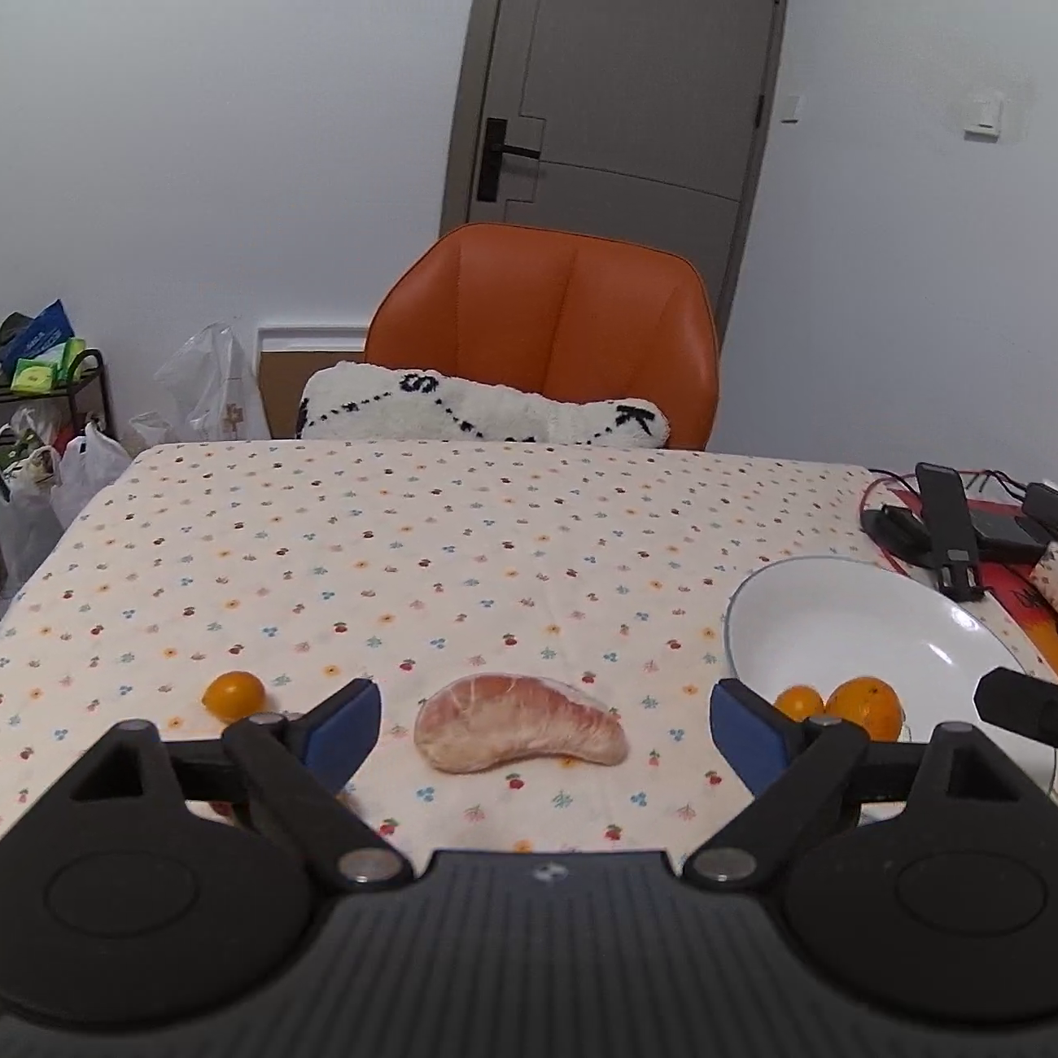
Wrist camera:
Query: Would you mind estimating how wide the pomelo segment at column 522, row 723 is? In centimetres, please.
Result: 3.8 centimetres
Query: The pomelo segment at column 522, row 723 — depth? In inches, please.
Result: 9.6 inches
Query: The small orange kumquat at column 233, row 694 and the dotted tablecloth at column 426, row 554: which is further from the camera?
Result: The dotted tablecloth
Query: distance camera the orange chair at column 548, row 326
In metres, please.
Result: 0.797 metres
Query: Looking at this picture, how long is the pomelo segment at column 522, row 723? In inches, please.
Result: 3.4 inches
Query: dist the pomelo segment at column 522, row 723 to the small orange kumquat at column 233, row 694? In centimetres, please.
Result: 12.4 centimetres
